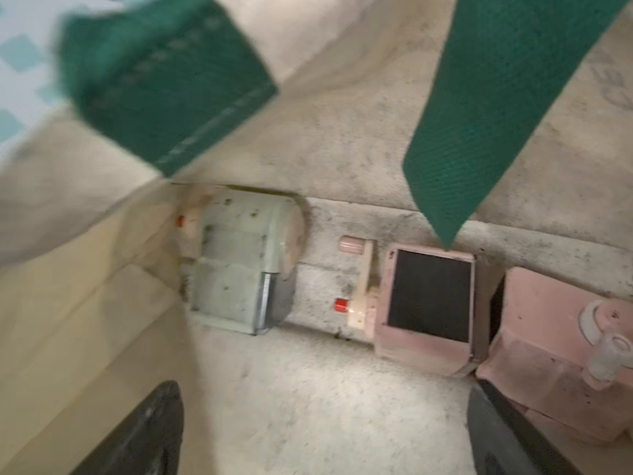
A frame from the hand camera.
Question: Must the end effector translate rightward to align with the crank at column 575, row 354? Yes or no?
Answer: Yes

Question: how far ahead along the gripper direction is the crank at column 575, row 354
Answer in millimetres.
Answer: 77 mm

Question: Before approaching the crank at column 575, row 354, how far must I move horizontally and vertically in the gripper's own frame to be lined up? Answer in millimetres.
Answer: Right: 126 mm, down: 63 mm

